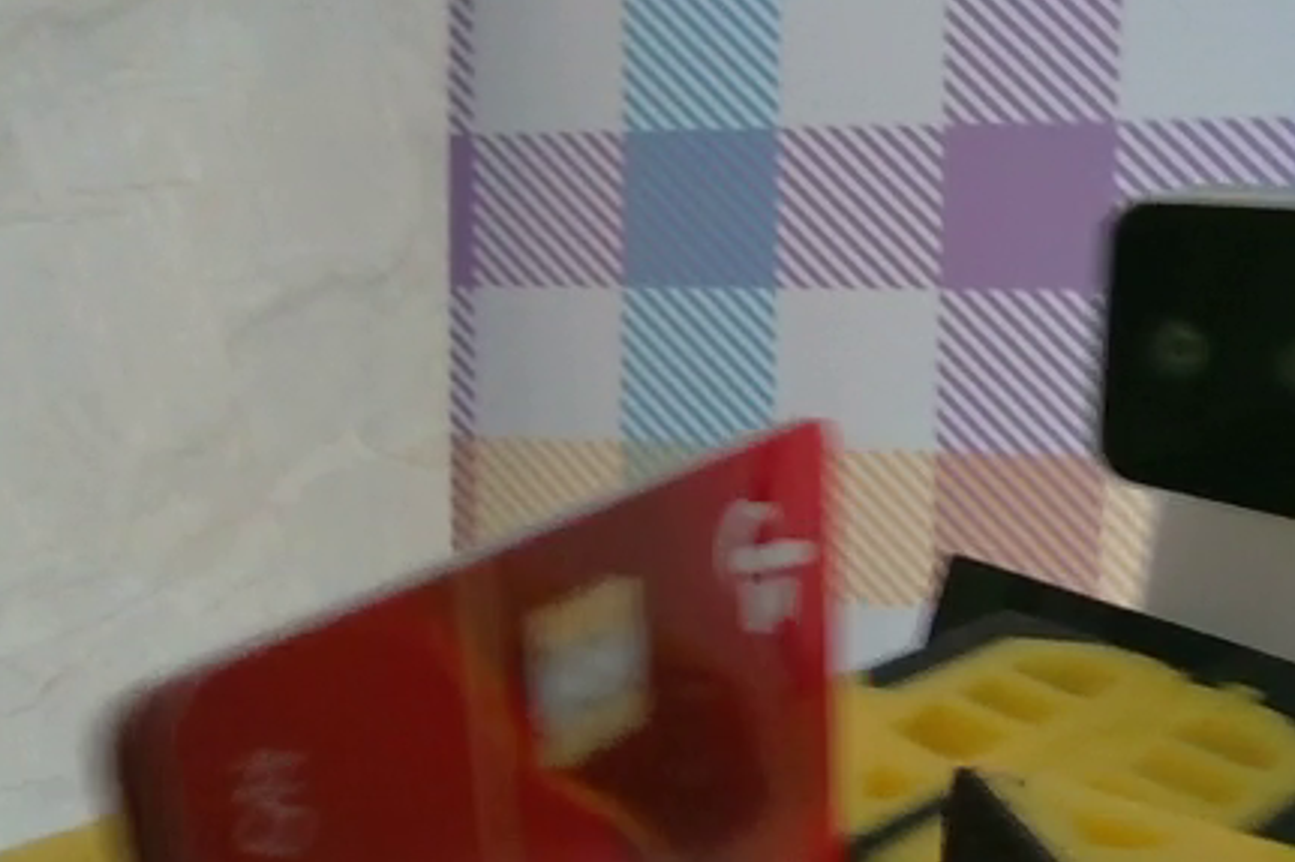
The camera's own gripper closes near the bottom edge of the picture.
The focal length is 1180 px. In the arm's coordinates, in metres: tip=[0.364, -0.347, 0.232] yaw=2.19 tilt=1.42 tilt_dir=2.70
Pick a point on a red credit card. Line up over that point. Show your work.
Red credit card: at (515, 788)
Where the gripper would land: (645, 831)
Offset right in the image ≈ -0.025 m
Offset up in the image ≈ 0.010 m
Image right, in the arm's axes = (cos(yaw), sin(yaw)) = (cos(2.19), sin(2.19)) = (-0.580, 0.814)
Image up, in the arm's axes = (-sin(yaw), cos(yaw)) = (-0.814, -0.580)
Move = offset right × image right + offset up × image up = -0.025 × (-0.580, 0.814) + 0.010 × (-0.814, -0.580) = (0.006, -0.026) m
New position = tip + move = (0.364, -0.347) + (0.006, -0.026) = (0.370, -0.373) m
Distance to move = √(0.006² + (-0.026)²) = 0.027 m
Lined up already (within 0.02 m)? 0.027 ≥ 0.02, so no
